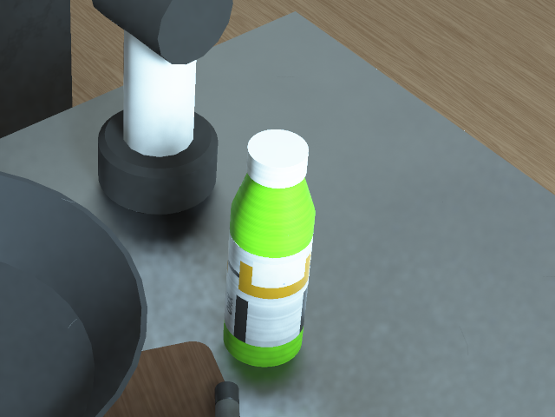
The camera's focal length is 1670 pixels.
Input: The spot at pixel (545, 145) vs the bottle at (269, 252): how much deeper into the scene is the first, in centimeters? Answer in JSON.
Output: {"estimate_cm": 144.5}
Input: Camera distance of the spot at pixel (134, 241), in centimeters? Answer in JSON.
Output: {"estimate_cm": 95.5}
Input: Which of these two is further from the camera: the spot at pixel (133, 343), the spot at pixel (325, 30)? Answer in JSON.
Output: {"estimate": "spot at pixel (325, 30)"}
Input: How far is the spot at pixel (105, 135) from where the picture was taken, in centimeters? Answer in JSON.
Output: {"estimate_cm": 97.0}
Input: Find the depth of the spot at pixel (280, 181). In centimeters, please. Answer in JSON.
Output: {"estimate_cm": 81.1}
